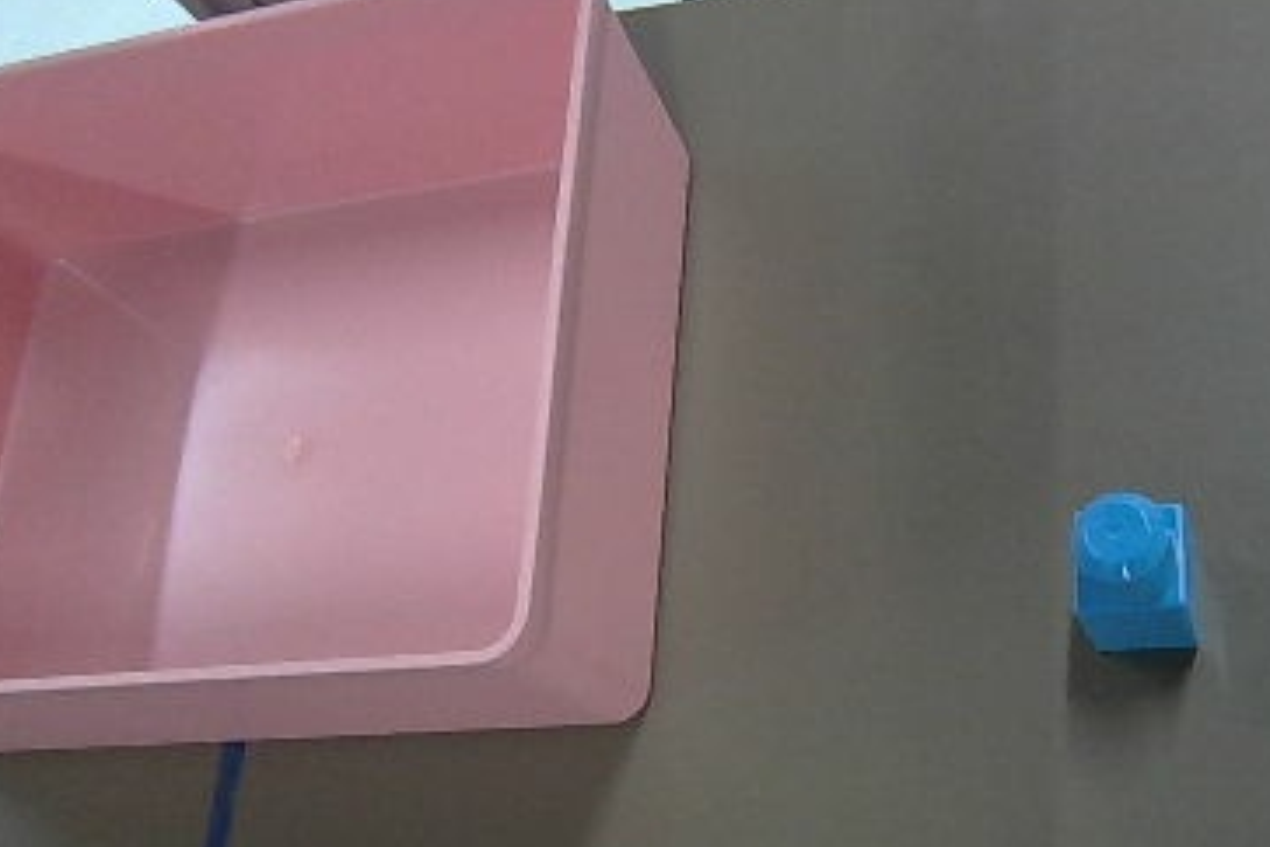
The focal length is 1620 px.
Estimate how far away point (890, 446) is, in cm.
53.5
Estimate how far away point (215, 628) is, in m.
0.600
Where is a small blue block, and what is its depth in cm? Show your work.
Position in the image: (1131, 540)
Edges: (1075, 572), (1191, 572)
Span in the image = 1191 − 1075 = 116 px
True span ≈ 3.2 cm
Depth = focal length × true span / span in the image = 1620 × 3.2 / 116 = 44.7 cm
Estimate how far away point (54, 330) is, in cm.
68.0
